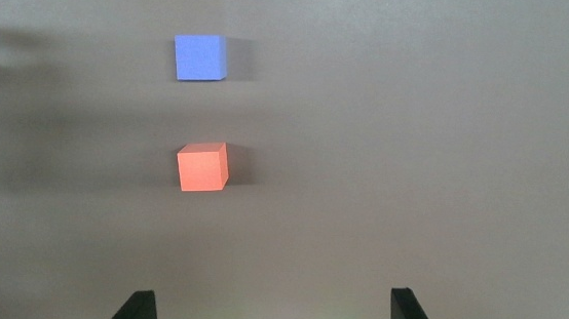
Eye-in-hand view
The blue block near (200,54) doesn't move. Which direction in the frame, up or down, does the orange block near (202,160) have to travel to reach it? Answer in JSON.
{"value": "up"}

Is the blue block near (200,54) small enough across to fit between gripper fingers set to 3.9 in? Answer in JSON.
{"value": true}

